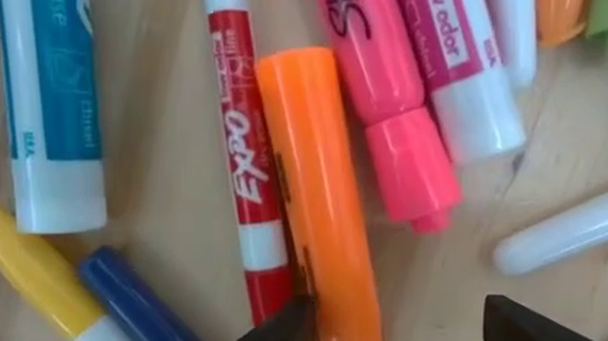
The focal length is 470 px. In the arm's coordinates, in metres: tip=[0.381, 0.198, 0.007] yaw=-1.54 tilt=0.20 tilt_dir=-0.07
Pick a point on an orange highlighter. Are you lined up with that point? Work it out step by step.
Orange highlighter: pixel (325, 243)
Where the gripper would land: (391, 292)
Error right in the image ~ -0.017 m
Error up in the image ~ 0.016 m
Image right, in the arm's axes = (cos(yaw), sin(yaw)) = (cos(-1.54), sin(-1.54)) = (0.031, -1.000)
Image up, in the arm's axes = (-sin(yaw), cos(yaw)) = (1.000, 0.031)
Move = error right * image right + error up * image up = -0.017 * (0.031, -1.000) + 0.016 * (1.000, 0.031) = (0.015, 0.017) m
Goal = tip + move = (0.381, 0.198) + (0.015, 0.017) = (0.396, 0.215) m
Distance to move = sqrt(0.015**2 + 0.017**2) = 0.023 m
Lined up (within 0.02 m)? 0.023 >= 0.02, so no
